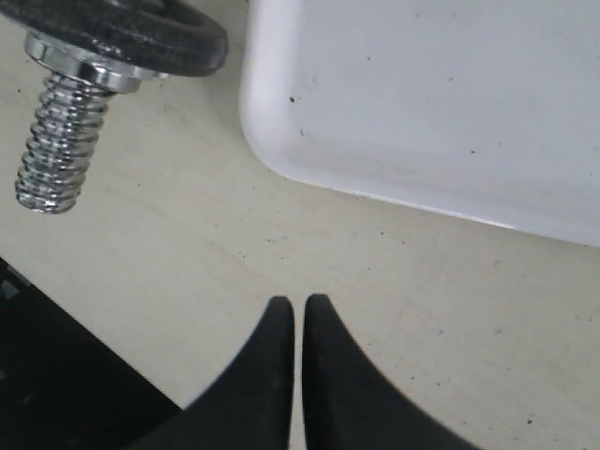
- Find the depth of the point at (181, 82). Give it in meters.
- Somewhere near 0.213 meters.
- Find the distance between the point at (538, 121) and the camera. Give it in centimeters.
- It's 16.1 centimeters away.
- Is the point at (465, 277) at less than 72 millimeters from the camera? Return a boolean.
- False
